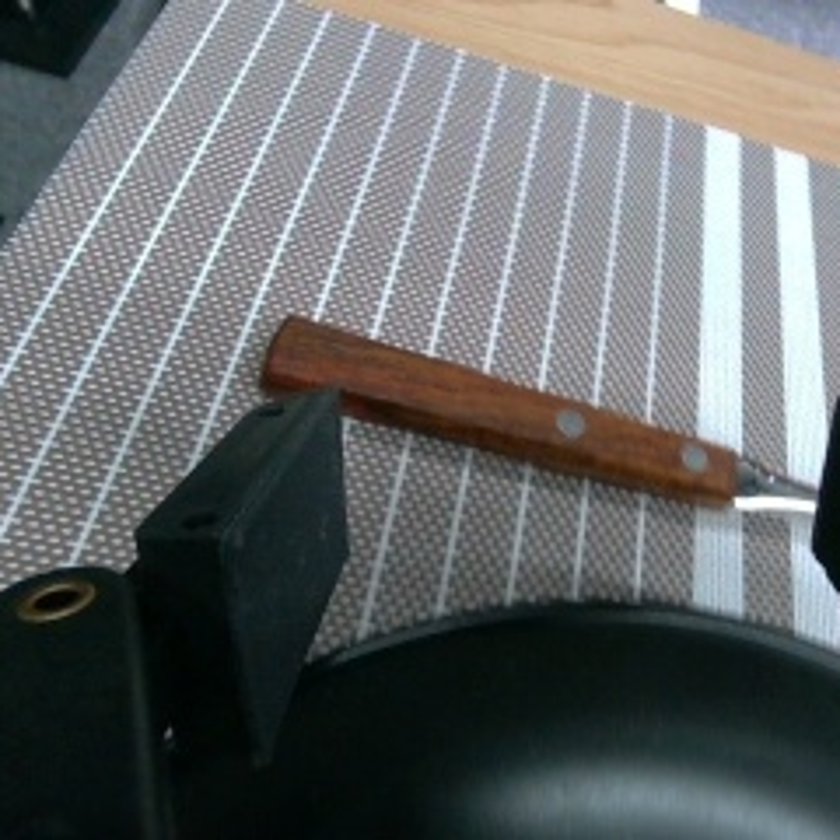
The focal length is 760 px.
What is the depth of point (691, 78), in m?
0.241
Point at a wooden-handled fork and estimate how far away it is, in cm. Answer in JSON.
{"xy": [509, 418], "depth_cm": 15.4}
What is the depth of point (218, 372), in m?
0.155
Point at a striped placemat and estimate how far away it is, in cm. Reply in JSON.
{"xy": [509, 211], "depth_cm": 19.4}
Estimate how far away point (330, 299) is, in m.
0.169
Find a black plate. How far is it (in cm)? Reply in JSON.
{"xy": [631, 736], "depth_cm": 11.6}
